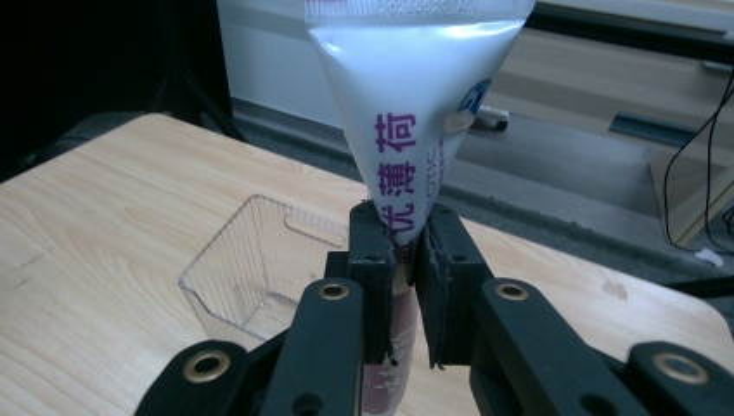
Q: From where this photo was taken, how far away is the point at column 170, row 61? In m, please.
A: Depth: 1.33 m.
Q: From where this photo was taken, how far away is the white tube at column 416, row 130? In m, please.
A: Depth: 0.07 m.
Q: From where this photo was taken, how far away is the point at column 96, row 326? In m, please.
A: Depth: 0.33 m.
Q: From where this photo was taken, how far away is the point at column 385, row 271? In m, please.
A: Depth: 0.08 m.
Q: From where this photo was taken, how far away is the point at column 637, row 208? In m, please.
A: Depth: 1.48 m.
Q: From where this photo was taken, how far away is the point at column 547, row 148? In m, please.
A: Depth: 1.78 m.
